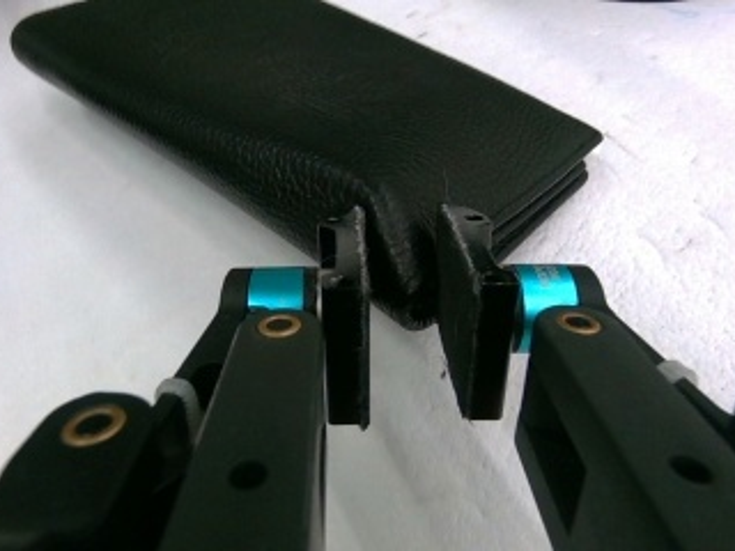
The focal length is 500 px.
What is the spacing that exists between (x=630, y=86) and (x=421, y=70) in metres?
0.074

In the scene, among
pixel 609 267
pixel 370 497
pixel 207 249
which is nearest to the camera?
pixel 370 497

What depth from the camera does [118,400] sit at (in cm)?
6.0

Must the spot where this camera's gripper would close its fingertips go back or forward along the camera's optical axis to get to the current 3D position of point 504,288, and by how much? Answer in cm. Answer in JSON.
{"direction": "back", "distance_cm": 3.3}

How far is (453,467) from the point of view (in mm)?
119

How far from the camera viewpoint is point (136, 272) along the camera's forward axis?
159 mm

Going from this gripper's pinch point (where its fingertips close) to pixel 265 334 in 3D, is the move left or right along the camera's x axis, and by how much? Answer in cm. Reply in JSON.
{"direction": "left", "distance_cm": 2.2}

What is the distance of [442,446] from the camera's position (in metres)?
0.122

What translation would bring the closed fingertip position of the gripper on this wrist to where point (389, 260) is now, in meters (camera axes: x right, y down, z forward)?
(-0.003, -0.010, -0.006)

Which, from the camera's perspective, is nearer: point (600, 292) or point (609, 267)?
point (600, 292)

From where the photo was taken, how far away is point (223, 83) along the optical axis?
15.2 centimetres

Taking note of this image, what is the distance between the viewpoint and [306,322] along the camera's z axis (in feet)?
0.244

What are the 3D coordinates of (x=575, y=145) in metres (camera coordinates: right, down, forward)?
(0.057, -0.036, 0.137)

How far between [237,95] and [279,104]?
0.014 m

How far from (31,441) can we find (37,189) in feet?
0.539

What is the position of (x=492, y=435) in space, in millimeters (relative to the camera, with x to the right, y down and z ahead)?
(30, 39, 121)

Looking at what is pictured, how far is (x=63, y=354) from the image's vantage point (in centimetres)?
14.7

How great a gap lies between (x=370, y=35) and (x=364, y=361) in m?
0.137

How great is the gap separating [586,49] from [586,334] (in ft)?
0.507

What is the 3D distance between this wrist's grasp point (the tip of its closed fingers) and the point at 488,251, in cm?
3.1

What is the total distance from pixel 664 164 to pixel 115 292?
176 millimetres

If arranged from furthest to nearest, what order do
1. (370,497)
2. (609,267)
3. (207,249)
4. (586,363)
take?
(207,249), (609,267), (370,497), (586,363)

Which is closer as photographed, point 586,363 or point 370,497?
point 586,363

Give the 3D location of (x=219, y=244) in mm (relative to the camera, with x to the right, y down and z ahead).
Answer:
(-48, -10, 160)

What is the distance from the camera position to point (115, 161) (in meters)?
0.186

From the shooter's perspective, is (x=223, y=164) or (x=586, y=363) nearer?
(x=586, y=363)

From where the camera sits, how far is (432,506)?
4.53 inches
